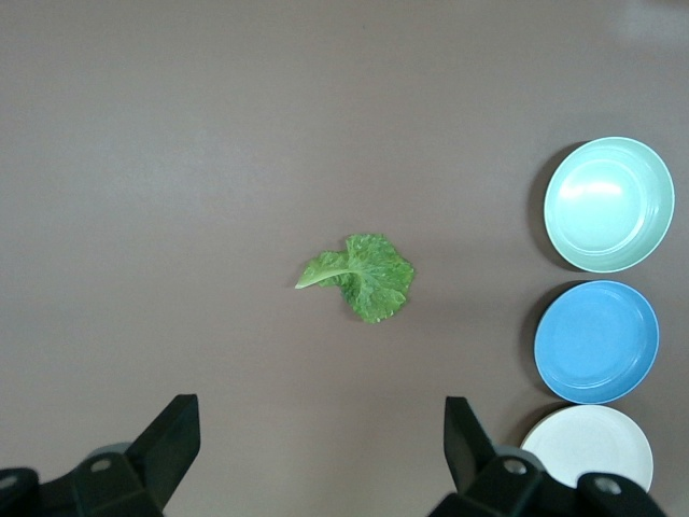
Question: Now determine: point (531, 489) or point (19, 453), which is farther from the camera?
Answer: Point (19, 453)

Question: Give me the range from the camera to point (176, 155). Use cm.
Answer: 59.2 cm

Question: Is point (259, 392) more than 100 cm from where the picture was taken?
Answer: No

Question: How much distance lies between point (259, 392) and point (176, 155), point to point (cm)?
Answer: 37.5 cm

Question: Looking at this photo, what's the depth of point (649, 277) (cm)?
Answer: 65.3 cm

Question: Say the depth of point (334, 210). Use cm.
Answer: 61.6 cm

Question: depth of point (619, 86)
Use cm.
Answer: 61.1 cm

